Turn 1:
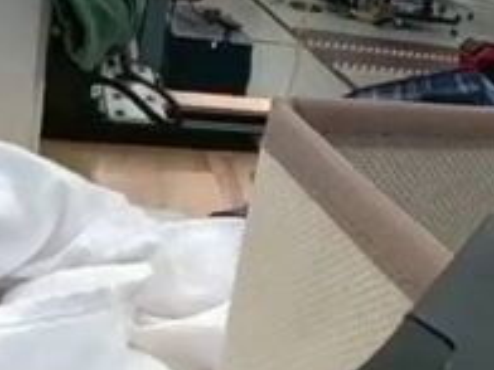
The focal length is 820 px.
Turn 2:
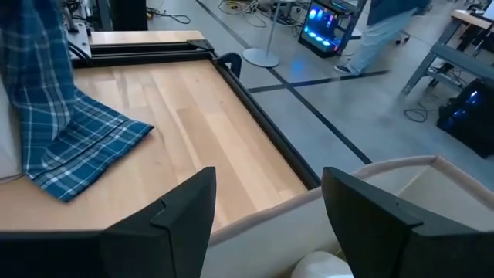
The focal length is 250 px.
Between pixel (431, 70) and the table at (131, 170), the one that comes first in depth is the table at (131, 170).
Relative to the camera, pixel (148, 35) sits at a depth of 0.708 metres.
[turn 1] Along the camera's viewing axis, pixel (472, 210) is 0.207 metres out.
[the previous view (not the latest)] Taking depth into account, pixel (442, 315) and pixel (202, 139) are 0.661 metres apart.
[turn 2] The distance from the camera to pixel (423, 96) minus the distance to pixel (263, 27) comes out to -0.664 metres.
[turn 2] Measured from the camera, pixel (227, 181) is 0.398 metres away.
